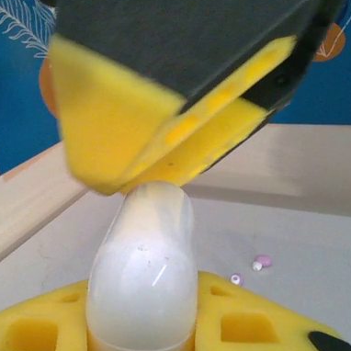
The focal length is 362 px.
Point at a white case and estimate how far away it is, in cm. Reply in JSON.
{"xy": [140, 277], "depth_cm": 6.2}
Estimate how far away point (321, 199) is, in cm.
64.8
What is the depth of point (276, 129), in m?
0.64
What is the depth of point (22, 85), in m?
0.67
